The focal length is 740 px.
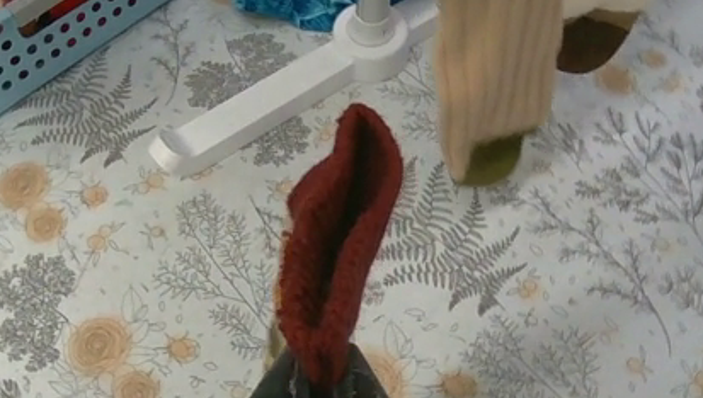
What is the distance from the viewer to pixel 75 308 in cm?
47.5

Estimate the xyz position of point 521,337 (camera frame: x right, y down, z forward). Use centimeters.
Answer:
(10.6, 8.7, 45.6)

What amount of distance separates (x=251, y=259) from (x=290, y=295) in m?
0.375

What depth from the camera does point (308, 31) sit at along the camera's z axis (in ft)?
1.982

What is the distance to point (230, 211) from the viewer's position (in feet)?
1.684

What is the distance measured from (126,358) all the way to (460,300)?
216mm

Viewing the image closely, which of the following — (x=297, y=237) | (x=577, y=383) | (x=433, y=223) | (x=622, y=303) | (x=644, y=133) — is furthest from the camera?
(x=644, y=133)

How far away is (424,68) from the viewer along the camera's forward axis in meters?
0.579

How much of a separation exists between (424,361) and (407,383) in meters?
0.018

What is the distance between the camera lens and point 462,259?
1.600 feet

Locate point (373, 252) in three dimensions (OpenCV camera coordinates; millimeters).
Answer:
(4, 10, 139)

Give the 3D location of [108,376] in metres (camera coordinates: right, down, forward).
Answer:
(-0.153, 0.112, 0.449)

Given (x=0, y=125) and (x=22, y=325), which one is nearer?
(x=22, y=325)

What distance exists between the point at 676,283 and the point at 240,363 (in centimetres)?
28.2

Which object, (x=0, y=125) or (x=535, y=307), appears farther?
(x=0, y=125)

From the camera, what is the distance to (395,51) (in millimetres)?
559

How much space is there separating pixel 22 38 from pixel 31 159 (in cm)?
8.7

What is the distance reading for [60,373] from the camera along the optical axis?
45.1 centimetres

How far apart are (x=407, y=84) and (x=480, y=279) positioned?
0.563ft

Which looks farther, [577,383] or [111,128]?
[111,128]

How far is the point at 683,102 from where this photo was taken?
0.555m

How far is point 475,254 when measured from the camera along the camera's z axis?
1.607 feet

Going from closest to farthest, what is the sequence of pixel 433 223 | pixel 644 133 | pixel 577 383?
pixel 577 383 < pixel 433 223 < pixel 644 133
